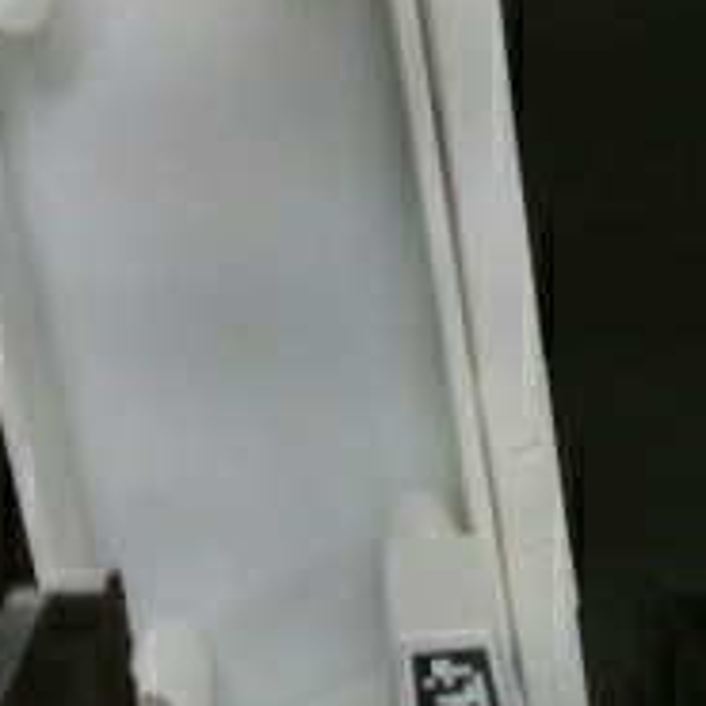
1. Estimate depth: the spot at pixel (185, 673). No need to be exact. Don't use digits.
twenty-two centimetres
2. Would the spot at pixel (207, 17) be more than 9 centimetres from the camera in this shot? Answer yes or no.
yes
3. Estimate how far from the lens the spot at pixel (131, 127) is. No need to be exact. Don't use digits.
twenty-one centimetres
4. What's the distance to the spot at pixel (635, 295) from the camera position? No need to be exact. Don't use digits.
twenty-two centimetres
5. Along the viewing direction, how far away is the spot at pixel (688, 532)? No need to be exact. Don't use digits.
twenty-four centimetres
